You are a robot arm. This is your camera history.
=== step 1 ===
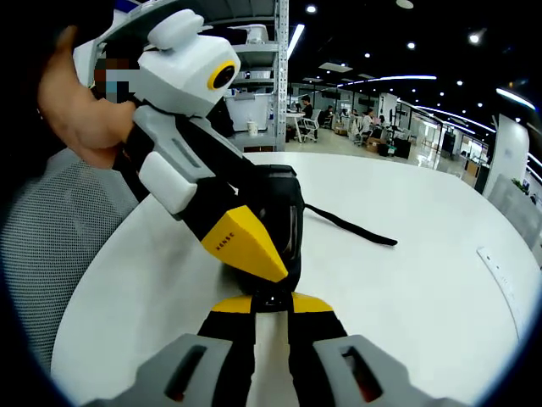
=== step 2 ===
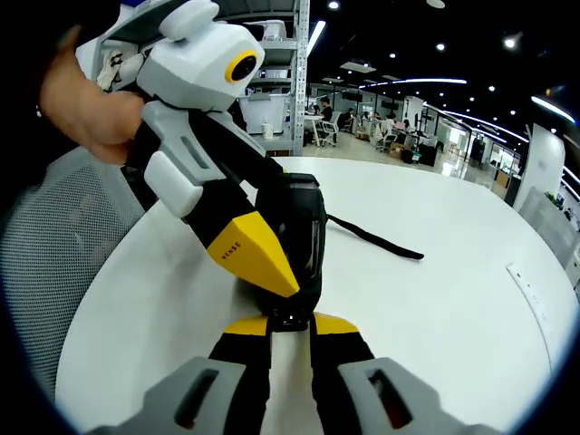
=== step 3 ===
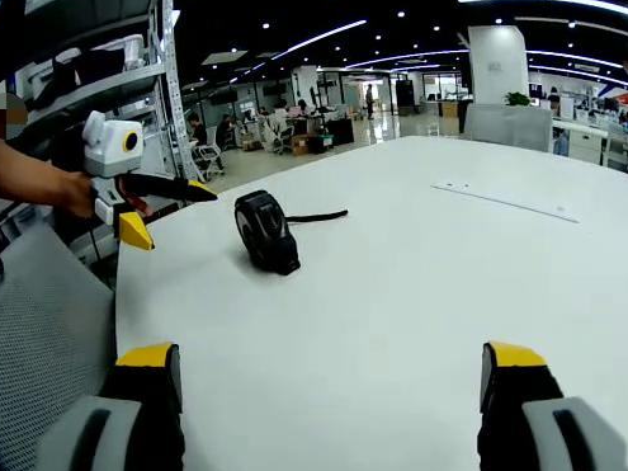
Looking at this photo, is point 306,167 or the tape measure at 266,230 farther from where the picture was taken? That would be point 306,167.
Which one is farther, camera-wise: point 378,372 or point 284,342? It would be point 284,342.
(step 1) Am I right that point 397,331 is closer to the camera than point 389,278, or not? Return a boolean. True
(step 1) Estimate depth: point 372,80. I'd say 416.1 centimetres.
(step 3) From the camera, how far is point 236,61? About 502.4 centimetres.
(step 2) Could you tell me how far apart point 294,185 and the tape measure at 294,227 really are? Estimated: 2.6 centimetres.
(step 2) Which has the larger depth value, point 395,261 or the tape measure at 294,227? Point 395,261, by depth.
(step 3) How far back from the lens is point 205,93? About 524.7 centimetres.
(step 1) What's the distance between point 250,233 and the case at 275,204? approx 2.7 centimetres
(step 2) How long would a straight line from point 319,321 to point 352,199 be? Around 23.0 centimetres.
